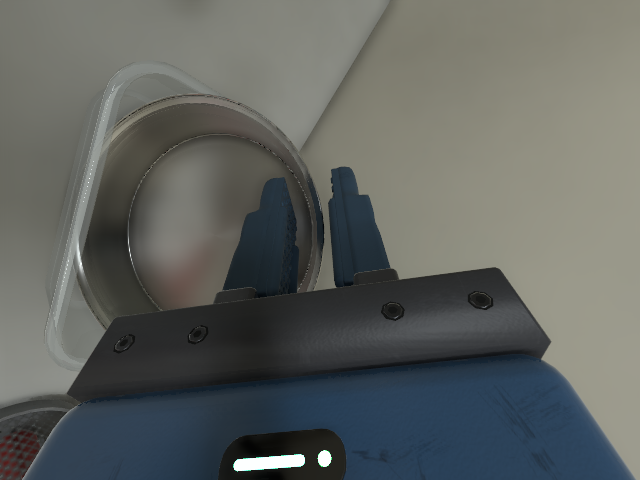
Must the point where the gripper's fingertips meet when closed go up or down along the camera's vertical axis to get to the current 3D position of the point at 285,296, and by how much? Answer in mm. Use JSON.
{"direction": "down", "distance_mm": 36}

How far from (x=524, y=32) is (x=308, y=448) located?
338 mm

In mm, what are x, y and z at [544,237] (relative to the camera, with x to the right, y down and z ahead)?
(137, -2, 178)

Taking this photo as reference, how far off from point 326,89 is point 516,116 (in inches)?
7.09

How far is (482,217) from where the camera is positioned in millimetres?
199

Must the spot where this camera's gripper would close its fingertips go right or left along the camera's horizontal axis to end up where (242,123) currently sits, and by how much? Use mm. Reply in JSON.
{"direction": "left", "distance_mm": 39}

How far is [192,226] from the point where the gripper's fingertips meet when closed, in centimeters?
8.7

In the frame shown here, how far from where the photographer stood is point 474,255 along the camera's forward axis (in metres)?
0.19

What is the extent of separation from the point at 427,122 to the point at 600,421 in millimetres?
223

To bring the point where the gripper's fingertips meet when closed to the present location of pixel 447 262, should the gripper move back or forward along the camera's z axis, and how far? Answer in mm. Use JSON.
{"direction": "forward", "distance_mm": 45}

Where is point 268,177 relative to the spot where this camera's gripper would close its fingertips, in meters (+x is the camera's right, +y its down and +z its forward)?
(-0.028, -0.015, 0.026)

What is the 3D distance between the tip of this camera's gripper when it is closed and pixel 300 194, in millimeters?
24

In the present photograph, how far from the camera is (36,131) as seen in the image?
0.501ft

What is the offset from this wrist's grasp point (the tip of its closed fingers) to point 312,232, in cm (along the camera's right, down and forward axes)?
(-0.1, 1.8, 2.2)

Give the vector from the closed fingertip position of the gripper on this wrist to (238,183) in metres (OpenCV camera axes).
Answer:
(-0.047, -0.013, 0.029)

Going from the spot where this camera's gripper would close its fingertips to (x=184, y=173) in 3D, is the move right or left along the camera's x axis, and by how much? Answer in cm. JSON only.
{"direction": "left", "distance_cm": 8.3}

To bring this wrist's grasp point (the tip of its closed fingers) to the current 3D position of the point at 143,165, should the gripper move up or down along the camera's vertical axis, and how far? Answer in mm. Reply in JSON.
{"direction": "up", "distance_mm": 25}

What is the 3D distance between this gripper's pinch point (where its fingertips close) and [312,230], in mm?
28

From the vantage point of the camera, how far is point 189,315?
2.76 inches

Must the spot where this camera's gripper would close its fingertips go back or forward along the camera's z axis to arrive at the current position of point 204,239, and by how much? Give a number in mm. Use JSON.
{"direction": "forward", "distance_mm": 34}
